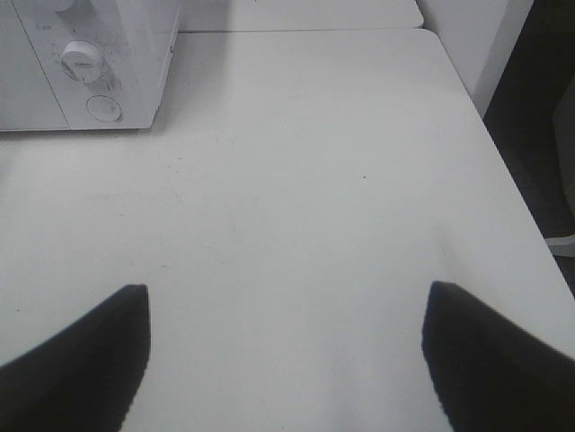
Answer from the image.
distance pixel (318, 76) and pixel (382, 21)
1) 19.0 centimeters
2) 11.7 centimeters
1
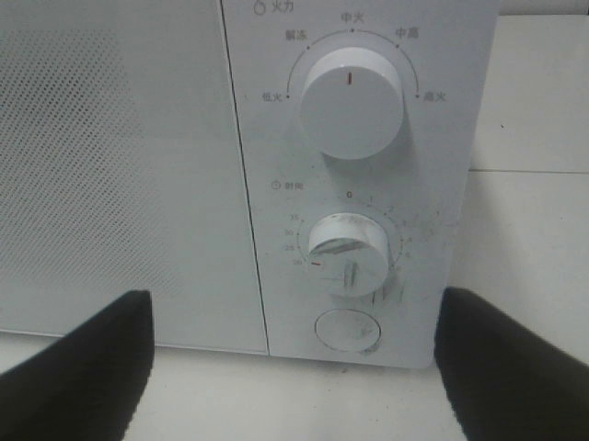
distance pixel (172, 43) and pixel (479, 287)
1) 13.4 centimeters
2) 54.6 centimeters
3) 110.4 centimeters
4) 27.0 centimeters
4
